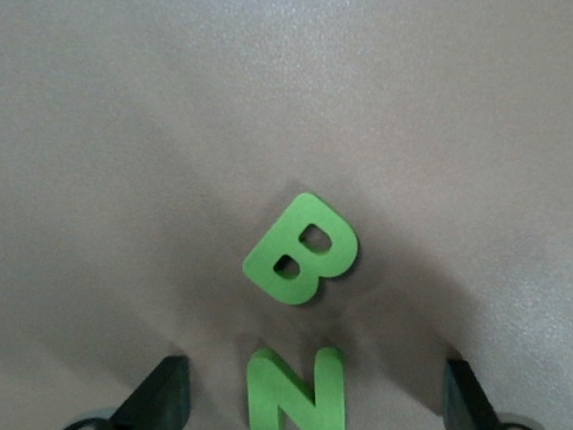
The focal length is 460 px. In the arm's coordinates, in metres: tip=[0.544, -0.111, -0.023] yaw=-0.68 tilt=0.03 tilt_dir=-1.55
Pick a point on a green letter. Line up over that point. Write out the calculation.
Green letter: at (278, 391)
Spot straight below the gripper: (318, 383)
Offset right in the picture ≈ -0.011 m
Offset up in the picture ≈ 0.010 m
Picture right, in the arm's axes = (cos(yaw), sin(yaw)) = (cos(-0.68), sin(-0.68)) = (0.778, -0.629)
Picture up, in the arm's axes = (-sin(yaw), cos(yaw)) = (0.629, 0.778)
Move = offset right × picture right + offset up × picture up = -0.011 × (0.778, -0.629) + 0.010 × (0.629, 0.778) = (-0.002, 0.015) m
Target = tip + move = (0.544, -0.111) + (-0.002, 0.015) = (0.542, -0.096) m
Length of the move = √((-0.002)² + 0.015²) = 0.015 m
Lined up already (within 0.02 m)? 0.015 < 0.02, so yes
